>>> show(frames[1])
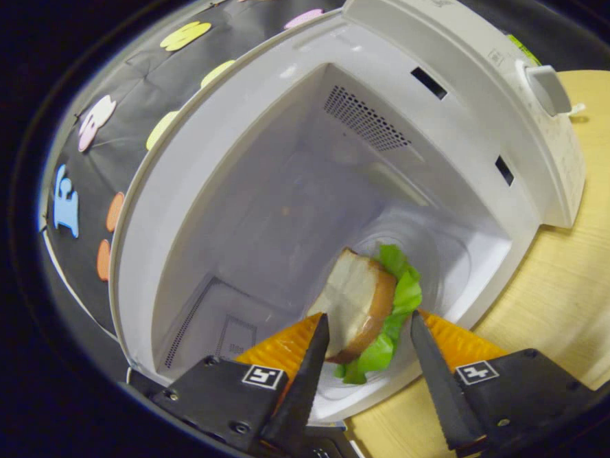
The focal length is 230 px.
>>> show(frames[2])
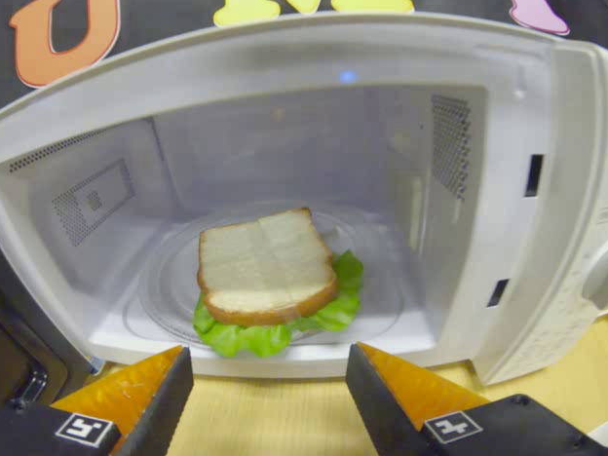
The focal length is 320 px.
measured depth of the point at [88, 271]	22.6 cm.
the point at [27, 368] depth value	14.3 cm.
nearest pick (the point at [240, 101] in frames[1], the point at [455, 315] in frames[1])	The point at [240, 101] in frames[1].
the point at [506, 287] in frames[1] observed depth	12.5 cm.
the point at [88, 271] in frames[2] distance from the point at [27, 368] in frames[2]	11.7 cm.
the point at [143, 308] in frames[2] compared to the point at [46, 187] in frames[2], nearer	The point at [46, 187] in frames[2].
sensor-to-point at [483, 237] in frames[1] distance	13.7 cm.
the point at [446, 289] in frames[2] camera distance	17.9 cm.
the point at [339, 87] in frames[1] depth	9.5 cm.
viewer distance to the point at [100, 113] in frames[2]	10.8 cm.
